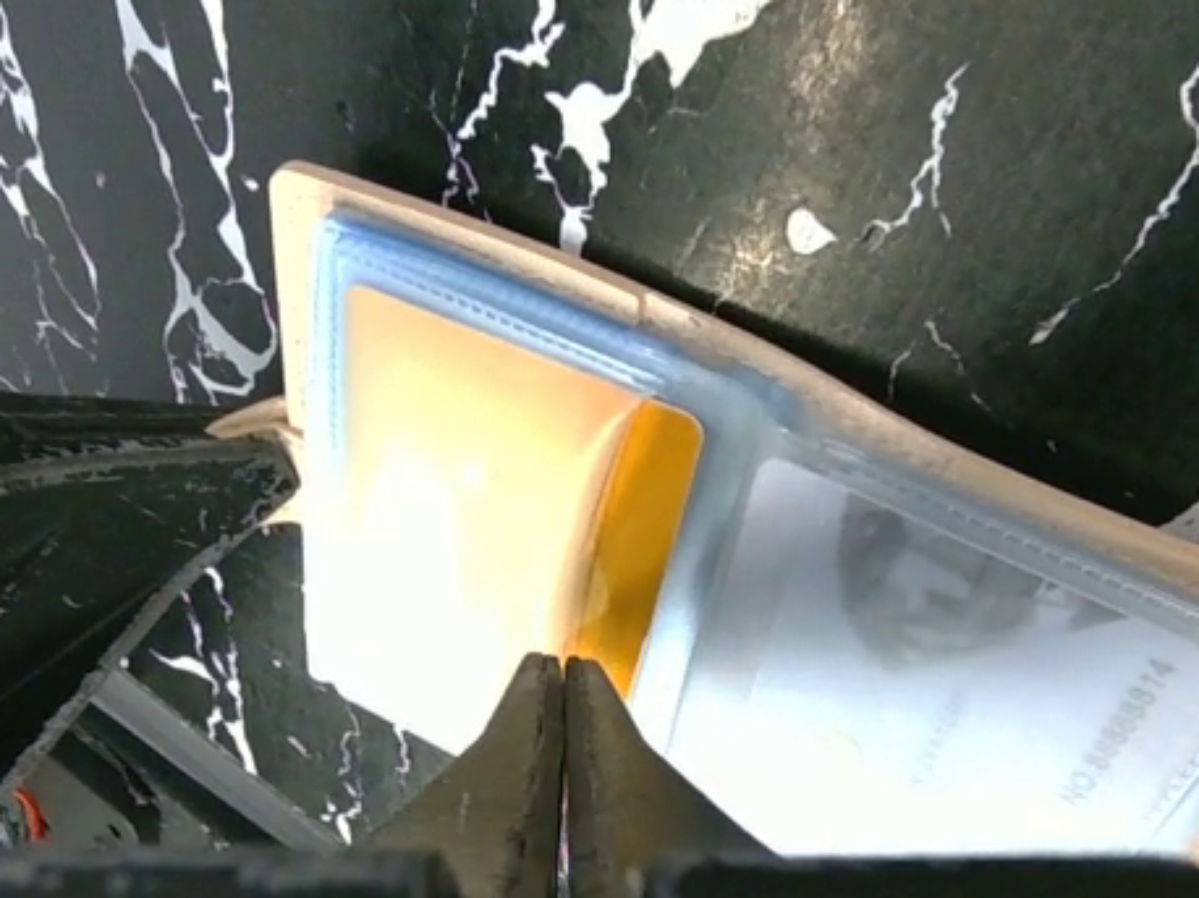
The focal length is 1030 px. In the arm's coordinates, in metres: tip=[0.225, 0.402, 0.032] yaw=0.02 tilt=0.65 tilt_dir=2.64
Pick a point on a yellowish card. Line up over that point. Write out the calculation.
Yellowish card: pixel (443, 530)
Where the gripper would land: (639, 616)
Gap right in the image: about -0.027 m
Gap up in the image: about 0.016 m
Image right, in the arm's axes = (cos(yaw), sin(yaw)) = (cos(0.02), sin(0.02)) = (1.000, 0.020)
Image up, in the arm's axes = (-sin(yaw), cos(yaw)) = (-0.020, 1.000)
Move = gap right * image right + gap up * image up = -0.027 * (1.000, 0.020) + 0.016 * (-0.020, 1.000) = (-0.027, 0.015) m
New position = tip + move = (0.225, 0.402) + (-0.027, 0.015) = (0.198, 0.417) m
Distance to move = sqrt((-0.027)^2 + 0.015^2) = 0.031 m
Lined up before the move (within 0.02 m)? 0.031 >= 0.02, so no
